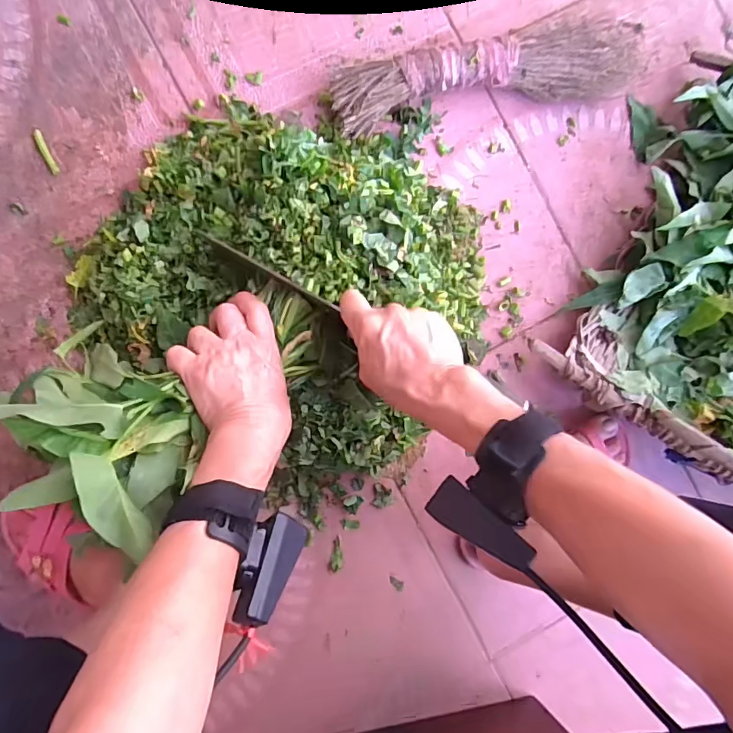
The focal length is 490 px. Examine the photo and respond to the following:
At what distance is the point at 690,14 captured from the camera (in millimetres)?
596

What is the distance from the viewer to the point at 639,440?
580mm

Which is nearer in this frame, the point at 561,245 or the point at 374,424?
the point at 374,424

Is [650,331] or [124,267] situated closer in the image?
[124,267]

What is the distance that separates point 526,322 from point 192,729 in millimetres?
469

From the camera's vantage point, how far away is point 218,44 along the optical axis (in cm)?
52.7

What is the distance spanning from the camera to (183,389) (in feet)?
1.233

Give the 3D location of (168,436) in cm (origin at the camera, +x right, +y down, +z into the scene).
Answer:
(-14.4, 5.1, 35.6)

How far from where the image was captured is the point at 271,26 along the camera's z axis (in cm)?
53.9

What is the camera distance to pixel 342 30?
1.791ft

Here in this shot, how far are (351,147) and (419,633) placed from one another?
0.528m

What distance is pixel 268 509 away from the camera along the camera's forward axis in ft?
1.664

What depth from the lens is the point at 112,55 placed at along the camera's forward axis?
1.693 ft

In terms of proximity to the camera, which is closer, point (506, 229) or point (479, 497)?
point (479, 497)

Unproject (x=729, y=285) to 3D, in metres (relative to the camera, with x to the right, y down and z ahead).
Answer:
(0.378, -0.084, 0.520)

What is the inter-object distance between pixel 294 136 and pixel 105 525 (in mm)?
341

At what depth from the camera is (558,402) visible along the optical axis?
558 millimetres

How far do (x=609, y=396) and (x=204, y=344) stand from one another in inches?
15.06

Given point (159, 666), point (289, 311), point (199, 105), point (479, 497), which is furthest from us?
point (199, 105)

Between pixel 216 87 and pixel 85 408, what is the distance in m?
0.377

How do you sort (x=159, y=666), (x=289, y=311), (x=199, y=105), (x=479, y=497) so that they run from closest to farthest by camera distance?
1. (x=159, y=666)
2. (x=479, y=497)
3. (x=289, y=311)
4. (x=199, y=105)

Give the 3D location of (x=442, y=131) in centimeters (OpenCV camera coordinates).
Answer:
(8.4, -26.0, 54.9)

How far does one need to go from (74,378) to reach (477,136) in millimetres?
476
